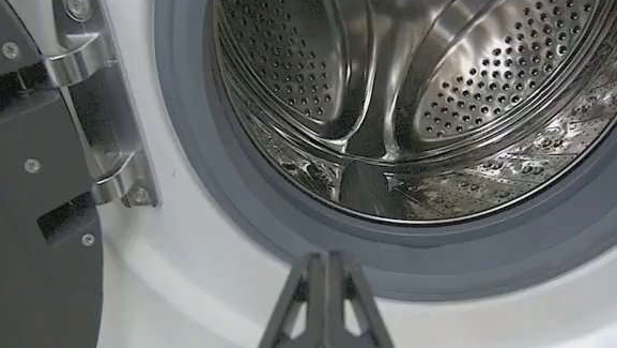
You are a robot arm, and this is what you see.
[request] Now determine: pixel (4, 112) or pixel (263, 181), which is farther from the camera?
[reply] Pixel (263, 181)
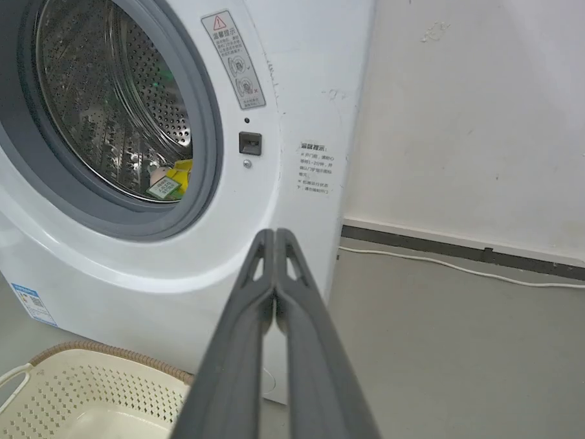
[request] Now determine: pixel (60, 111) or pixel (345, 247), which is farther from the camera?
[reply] Pixel (345, 247)
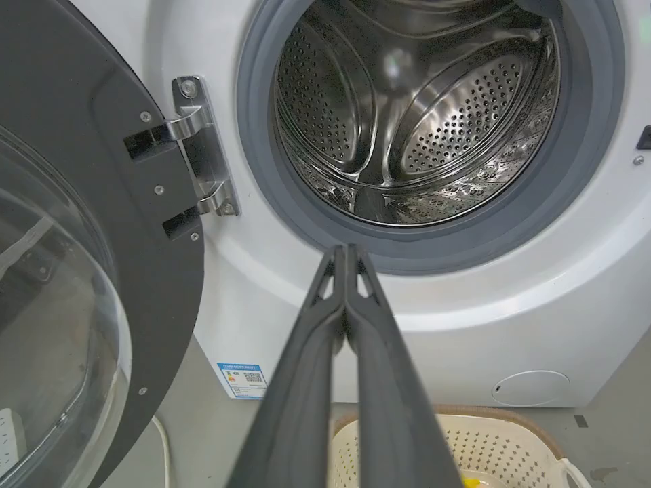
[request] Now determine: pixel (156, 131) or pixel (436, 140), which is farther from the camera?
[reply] Pixel (436, 140)
